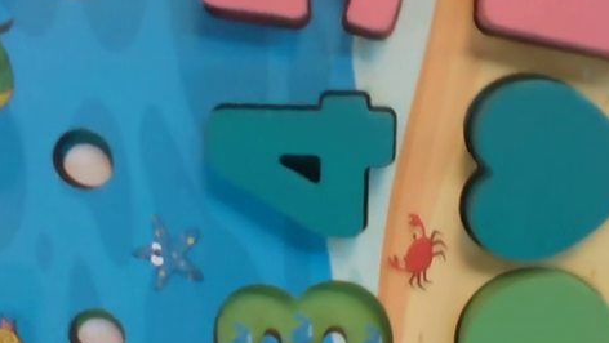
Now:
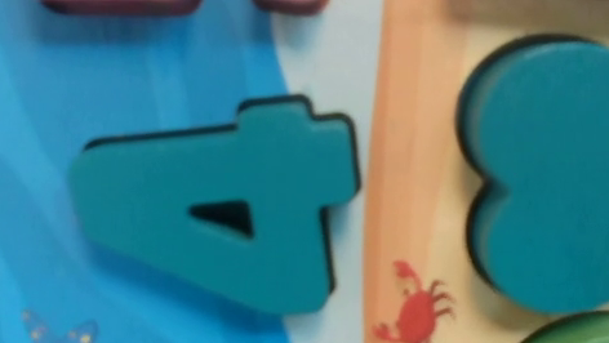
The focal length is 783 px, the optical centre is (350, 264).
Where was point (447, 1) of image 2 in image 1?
[469, 44]
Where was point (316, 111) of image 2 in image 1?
[372, 104]
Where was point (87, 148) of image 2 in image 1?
[216, 109]
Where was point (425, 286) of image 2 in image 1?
[427, 234]
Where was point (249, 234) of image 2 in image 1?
[317, 179]
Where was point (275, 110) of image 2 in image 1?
[346, 99]
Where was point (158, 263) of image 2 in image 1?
[253, 191]
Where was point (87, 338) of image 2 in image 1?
[191, 240]
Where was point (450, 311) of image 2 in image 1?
[443, 253]
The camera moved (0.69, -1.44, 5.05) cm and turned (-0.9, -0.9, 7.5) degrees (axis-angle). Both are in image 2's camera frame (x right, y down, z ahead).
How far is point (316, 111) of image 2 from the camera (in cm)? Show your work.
Match in image 1: (372, 104)
Lens distortion: small
With the camera's turn undone = (372, 104) rotated by (0.9, 0.9, -7.5) degrees = (362, 89)
Shift in x = 362 - 316 = 46 px
Pixels from centre = 362 - 350 = 12 px
Depth = (focal length × move right - pixels from centre × move ahead) / shift = (783 × 0.69 - 12 × 5.05) / 46 = (540.27 - 60.6) / 46 = 479.67 / 46 = 10.4 cm
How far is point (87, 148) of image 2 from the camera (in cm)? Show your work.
Match in image 1: (216, 109)
Lens distortion: small
With the camera's turn undone = (216, 109) rotated by (0.9, 0.9, -7.5) degrees = (208, 115)
Shift in x = 208 - 87 = 121 px
Pixels from centre = 208 - 350 = -142 px
Depth = (focal length × move right - pixels from centre × move ahead) / shift = (783 × 0.69 - (-142) × 5.05) / 121 = (540.27 - (-717.1)) / 121 = 1257.37 / 121 = 10.4 cm
